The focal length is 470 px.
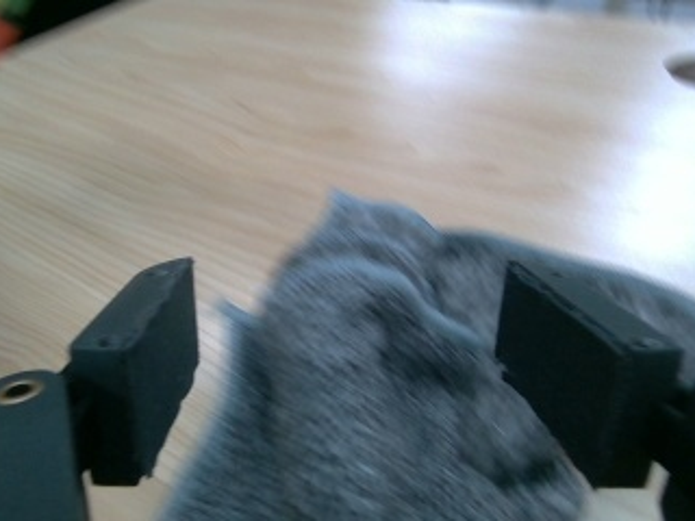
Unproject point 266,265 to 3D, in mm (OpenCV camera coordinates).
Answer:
(-38, 3, 217)

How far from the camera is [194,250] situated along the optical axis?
22.6 centimetres

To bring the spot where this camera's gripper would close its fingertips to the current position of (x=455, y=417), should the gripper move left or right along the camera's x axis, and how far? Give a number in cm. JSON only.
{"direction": "right", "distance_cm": 3.1}

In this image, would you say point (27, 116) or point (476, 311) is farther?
point (27, 116)

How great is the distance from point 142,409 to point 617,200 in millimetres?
240

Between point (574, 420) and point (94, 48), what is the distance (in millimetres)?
502

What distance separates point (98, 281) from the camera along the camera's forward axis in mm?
215

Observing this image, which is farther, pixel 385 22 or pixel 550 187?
pixel 385 22

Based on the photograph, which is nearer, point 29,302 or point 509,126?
point 29,302

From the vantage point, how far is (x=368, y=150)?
0.28 m

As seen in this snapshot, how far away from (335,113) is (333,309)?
0.21 meters

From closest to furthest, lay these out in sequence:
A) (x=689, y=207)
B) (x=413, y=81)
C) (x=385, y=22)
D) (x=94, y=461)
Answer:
(x=94, y=461)
(x=689, y=207)
(x=413, y=81)
(x=385, y=22)

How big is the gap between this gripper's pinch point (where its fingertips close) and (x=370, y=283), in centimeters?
2.1

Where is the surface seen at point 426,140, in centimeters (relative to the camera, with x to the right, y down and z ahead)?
(4.6, -7.1, 28.4)

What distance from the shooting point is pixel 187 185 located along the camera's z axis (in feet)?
0.87

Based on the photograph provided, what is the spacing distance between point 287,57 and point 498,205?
23.3cm

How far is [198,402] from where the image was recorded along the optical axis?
169mm

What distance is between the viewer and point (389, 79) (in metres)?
0.34

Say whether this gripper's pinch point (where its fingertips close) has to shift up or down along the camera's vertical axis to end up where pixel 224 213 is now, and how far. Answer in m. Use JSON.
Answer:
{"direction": "up", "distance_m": 0.031}

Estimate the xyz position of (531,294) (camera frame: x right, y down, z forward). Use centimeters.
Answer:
(3.3, 0.6, 8.9)

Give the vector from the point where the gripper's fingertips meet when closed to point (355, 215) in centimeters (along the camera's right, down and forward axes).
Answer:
(0.3, -2.2, 5.8)

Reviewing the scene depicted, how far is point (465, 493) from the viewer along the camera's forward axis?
13.2 cm

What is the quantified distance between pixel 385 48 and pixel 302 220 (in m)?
0.21

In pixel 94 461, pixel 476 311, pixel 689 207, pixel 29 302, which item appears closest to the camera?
pixel 94 461

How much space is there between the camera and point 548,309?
0.08 meters

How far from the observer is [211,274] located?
0.21m

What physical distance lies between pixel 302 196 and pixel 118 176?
118mm
